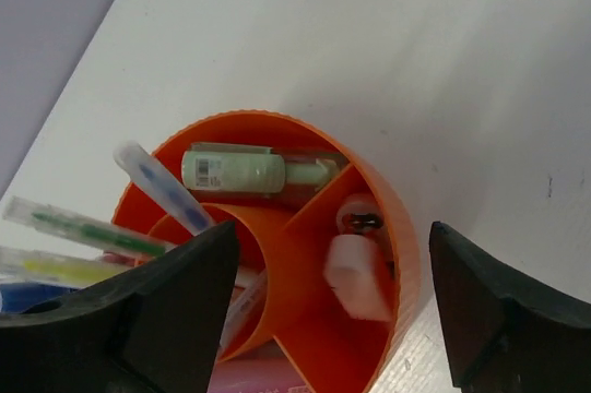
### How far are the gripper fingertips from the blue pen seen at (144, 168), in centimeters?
8.2

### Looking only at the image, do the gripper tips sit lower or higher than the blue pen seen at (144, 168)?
lower

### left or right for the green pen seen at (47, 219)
left

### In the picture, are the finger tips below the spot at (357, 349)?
no

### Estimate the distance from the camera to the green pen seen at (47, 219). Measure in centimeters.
14.7

